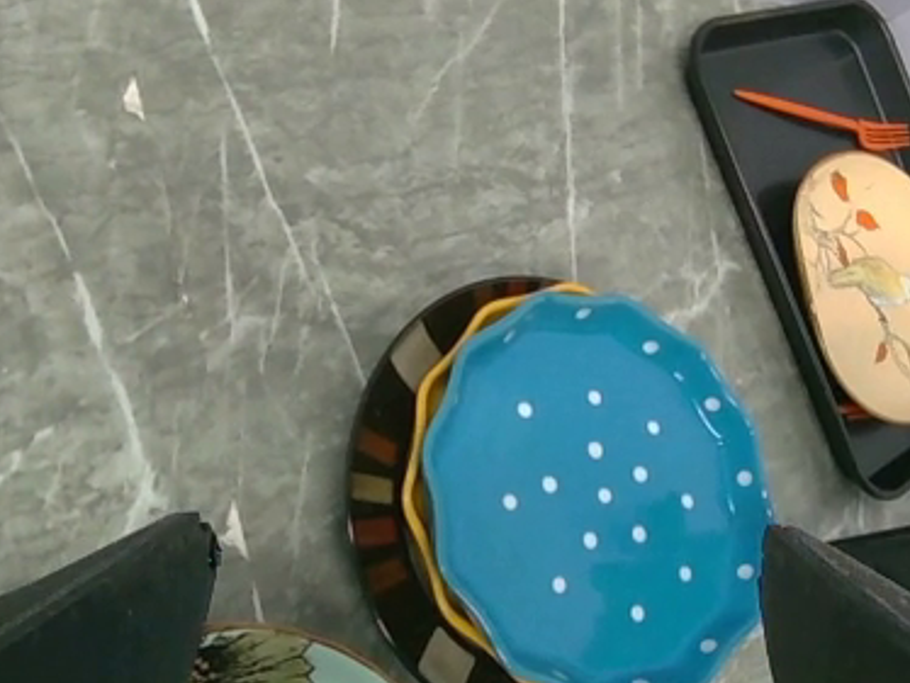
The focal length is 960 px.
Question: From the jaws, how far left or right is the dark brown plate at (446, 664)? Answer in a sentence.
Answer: Relative to the jaws, the side-to-side position of the dark brown plate at (446, 664) is 0.029 m left.

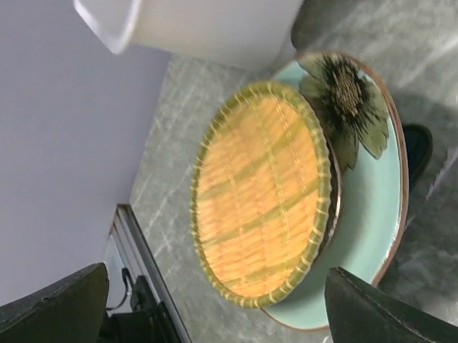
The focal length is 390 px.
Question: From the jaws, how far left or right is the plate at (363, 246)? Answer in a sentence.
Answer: Relative to the jaws, the side-to-side position of the plate at (363, 246) is 0.088 m right.

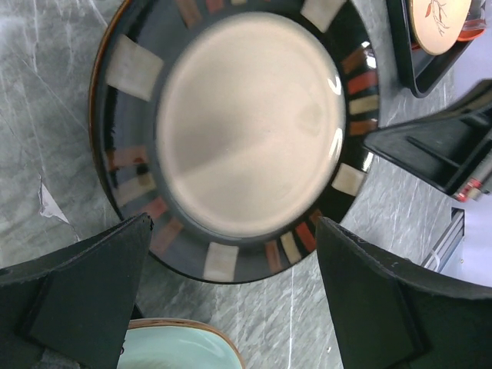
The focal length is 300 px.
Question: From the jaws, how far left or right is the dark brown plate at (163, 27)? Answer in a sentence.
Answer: Relative to the jaws, the side-to-side position of the dark brown plate at (163, 27) is 0.039 m left.

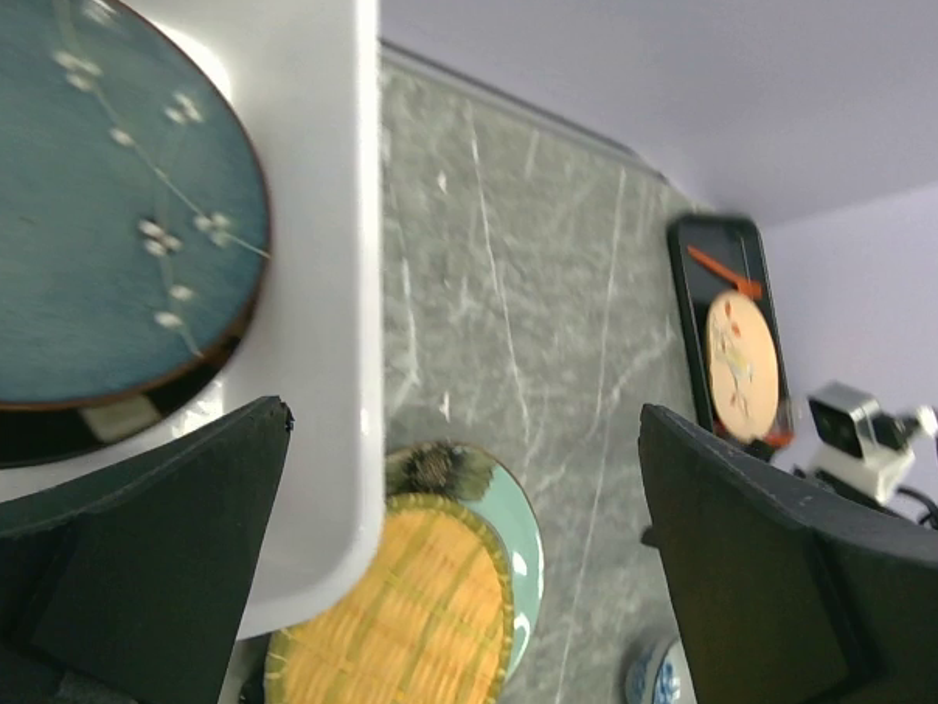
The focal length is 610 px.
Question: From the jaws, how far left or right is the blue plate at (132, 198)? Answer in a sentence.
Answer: Relative to the jaws, the side-to-side position of the blue plate at (132, 198) is 0.169 m left.

